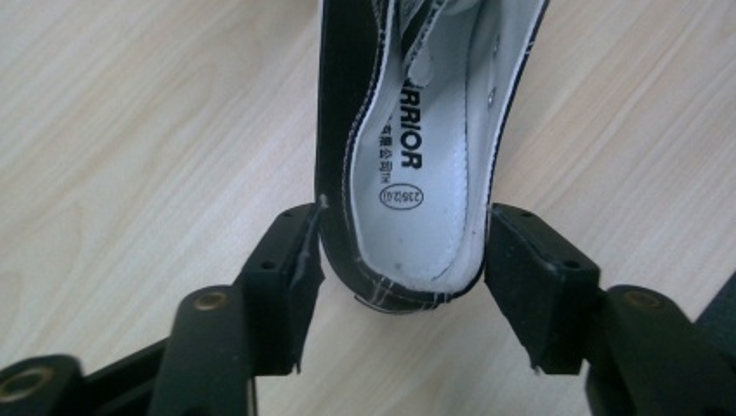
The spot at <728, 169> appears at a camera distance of 174 millimeters.
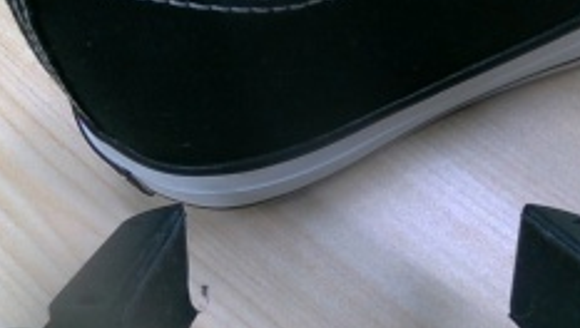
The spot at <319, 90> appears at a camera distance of 106 millimeters.
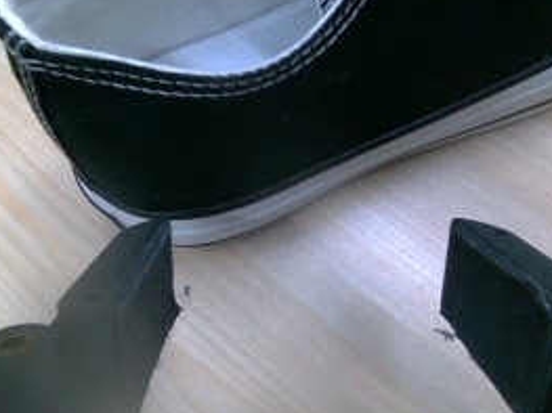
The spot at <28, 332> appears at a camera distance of 66 millimeters.
